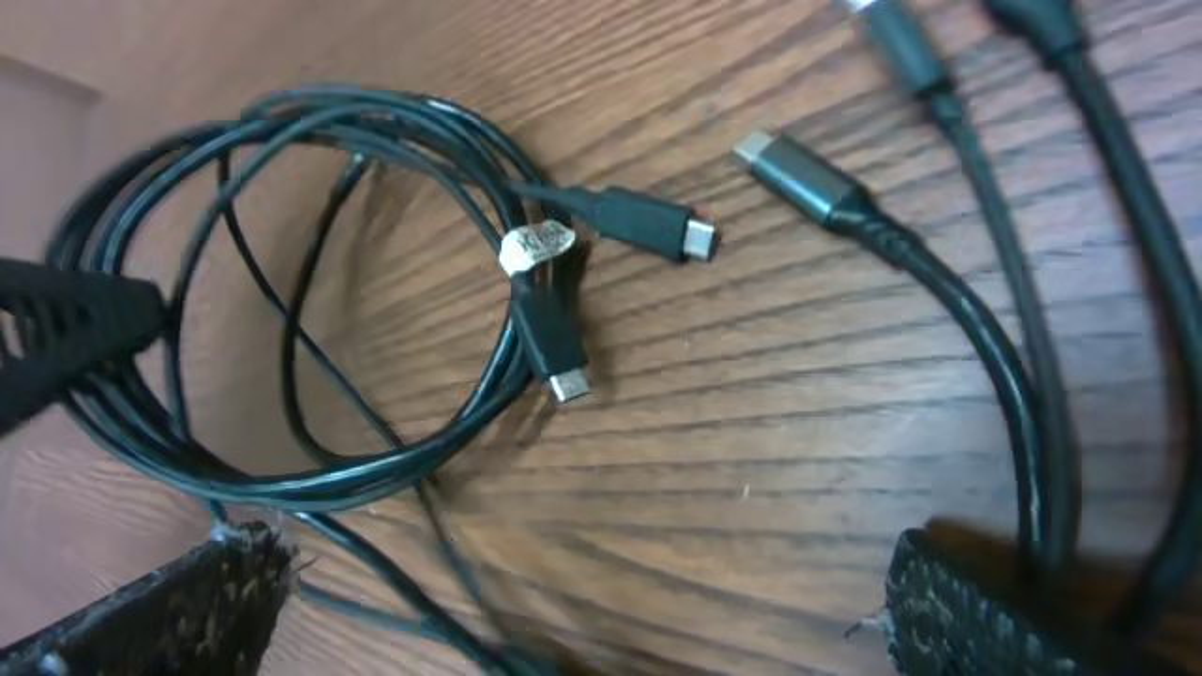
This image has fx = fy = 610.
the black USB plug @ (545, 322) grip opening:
1.3 cm.
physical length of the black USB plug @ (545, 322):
2.7 cm.
